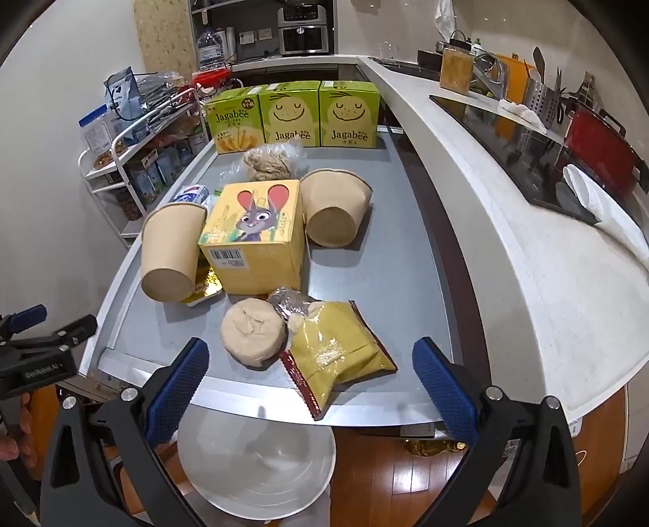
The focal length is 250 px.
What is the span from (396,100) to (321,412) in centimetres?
41.3

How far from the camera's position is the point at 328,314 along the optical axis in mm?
184

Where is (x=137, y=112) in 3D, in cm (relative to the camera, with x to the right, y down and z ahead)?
(-47.8, -43.9, 44.6)

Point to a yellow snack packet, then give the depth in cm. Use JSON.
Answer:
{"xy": [341, 356], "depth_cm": 16.5}

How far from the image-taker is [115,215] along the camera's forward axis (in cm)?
62.5

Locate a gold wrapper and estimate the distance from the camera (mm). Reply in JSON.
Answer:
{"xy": [207, 284], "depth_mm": 228}

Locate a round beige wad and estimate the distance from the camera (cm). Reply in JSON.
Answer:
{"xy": [252, 338], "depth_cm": 18.6}

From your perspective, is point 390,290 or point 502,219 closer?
point 502,219

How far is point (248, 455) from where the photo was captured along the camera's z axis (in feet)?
1.478

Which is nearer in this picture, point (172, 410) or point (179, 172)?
point (172, 410)

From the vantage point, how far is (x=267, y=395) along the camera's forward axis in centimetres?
17.8

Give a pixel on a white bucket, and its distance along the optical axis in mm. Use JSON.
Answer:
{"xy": [258, 474], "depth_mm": 426}

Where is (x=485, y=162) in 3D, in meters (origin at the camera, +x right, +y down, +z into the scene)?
(0.148, -0.095, 0.161)

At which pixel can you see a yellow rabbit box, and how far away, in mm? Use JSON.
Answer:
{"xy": [255, 239], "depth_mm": 178}

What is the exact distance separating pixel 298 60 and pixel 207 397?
4.581ft

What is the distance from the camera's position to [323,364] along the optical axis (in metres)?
0.164

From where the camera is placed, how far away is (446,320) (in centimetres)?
20.6

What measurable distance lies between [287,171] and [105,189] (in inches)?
22.77

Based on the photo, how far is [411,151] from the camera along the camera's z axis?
402mm

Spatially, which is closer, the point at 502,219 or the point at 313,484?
the point at 502,219

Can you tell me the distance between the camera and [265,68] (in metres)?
0.997

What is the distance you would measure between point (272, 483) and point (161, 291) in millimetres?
482
